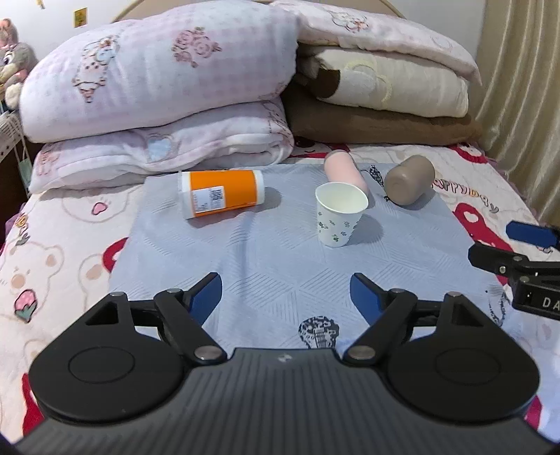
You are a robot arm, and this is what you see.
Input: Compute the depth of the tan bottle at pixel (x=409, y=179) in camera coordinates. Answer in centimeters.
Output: approx. 42.9 centimeters
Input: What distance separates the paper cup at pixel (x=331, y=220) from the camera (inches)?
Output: approx. 14.0 inches
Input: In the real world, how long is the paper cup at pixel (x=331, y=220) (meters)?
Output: approx. 0.094 meters
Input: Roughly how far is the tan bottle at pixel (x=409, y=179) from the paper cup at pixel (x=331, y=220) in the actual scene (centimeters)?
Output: approx. 19.0 centimeters
